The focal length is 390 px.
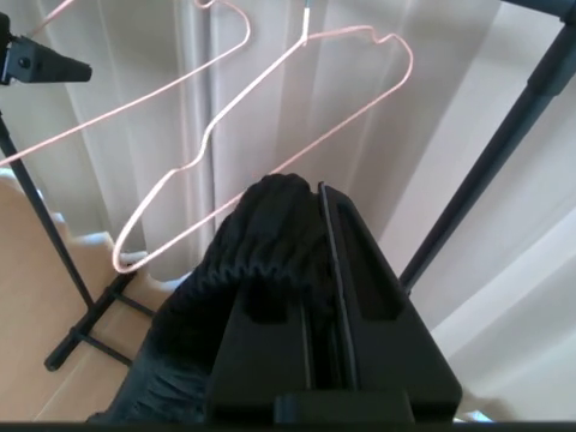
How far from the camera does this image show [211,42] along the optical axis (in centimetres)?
65.1

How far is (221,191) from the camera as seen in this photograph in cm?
90.7

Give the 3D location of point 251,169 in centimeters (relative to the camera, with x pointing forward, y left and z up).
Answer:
(85.4, 8.0, 10.1)

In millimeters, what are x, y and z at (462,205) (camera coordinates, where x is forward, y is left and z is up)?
(370, -165, 10)

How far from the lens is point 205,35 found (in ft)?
2.12

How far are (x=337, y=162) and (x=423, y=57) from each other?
0.842ft

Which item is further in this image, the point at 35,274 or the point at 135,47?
the point at 35,274

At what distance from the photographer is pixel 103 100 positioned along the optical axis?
2.904ft

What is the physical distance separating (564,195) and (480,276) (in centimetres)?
25.5

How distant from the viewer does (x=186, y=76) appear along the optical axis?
724mm

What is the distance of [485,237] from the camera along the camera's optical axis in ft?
2.40

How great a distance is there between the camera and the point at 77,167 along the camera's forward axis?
1196 millimetres

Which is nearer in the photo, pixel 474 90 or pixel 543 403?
pixel 474 90

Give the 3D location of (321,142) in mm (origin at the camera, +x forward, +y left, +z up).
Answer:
(728, -62, 138)

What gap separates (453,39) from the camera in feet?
1.69

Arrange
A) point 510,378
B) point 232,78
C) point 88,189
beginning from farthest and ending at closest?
point 88,189 → point 510,378 → point 232,78

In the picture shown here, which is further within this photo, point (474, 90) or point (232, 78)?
point (232, 78)

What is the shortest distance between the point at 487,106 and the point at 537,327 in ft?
1.79

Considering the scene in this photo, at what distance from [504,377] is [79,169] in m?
1.36

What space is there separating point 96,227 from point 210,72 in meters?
0.99

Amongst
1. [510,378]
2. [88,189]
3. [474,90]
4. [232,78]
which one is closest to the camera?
[474,90]

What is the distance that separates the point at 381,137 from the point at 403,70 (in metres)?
0.12

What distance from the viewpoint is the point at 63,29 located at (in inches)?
30.71
